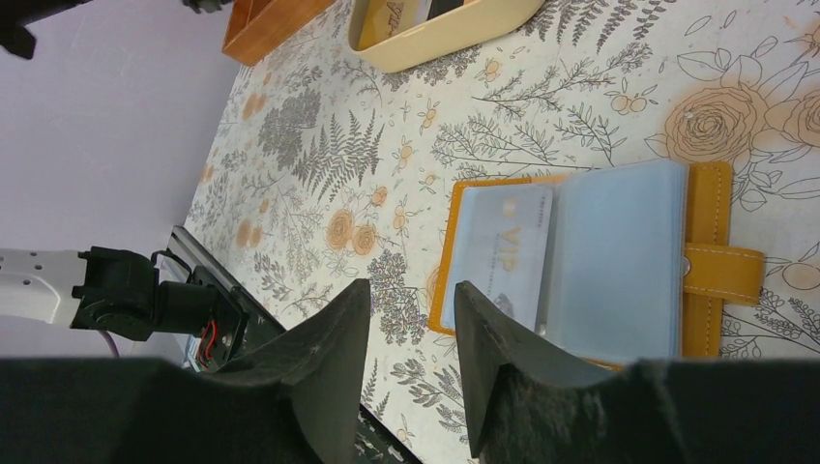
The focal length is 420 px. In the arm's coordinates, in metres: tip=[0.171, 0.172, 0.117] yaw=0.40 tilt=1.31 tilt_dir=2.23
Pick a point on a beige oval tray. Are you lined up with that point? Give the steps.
Beige oval tray: pixel (483, 19)
Spot straight below the gripper: (551, 317)
Gap right in the image ~ -0.016 m
Gap up in the image ~ 0.201 m
Image right, in the arm's axes = (cos(yaw), sin(yaw)) = (cos(0.40), sin(0.40)) = (0.921, 0.389)
Image up, in the arm's axes = (-sin(yaw), cos(yaw)) = (-0.389, 0.921)
Move = gap right * image right + gap up * image up = -0.016 * (0.921, 0.389) + 0.201 * (-0.389, 0.921) = (-0.093, 0.179) m
New position = tip + move = (0.171, 0.172) + (-0.093, 0.179) = (0.078, 0.351) m
Length of the move = sqrt((-0.093)**2 + 0.179**2) = 0.202 m
Lined up (within 0.02 m)? 0.202 >= 0.02, so no
